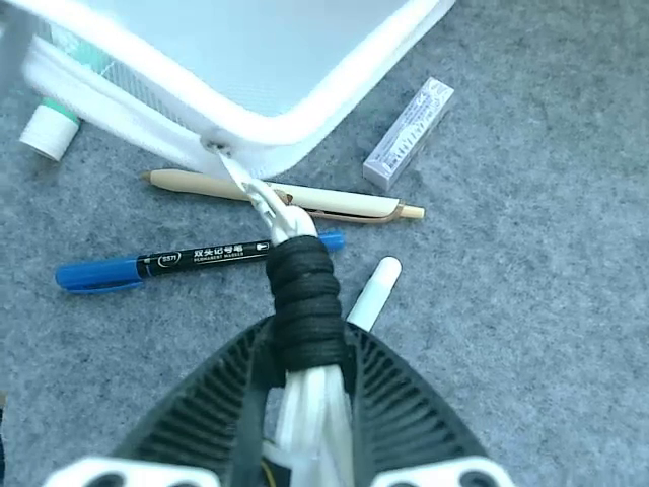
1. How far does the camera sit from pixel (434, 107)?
approximately 0.232 m
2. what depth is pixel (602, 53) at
approximately 0.255 m
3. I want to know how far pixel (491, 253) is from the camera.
approximately 0.229 m
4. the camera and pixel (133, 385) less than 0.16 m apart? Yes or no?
no
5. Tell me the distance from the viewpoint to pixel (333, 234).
approximately 0.225 m
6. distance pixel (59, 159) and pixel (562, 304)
approximately 0.266 m
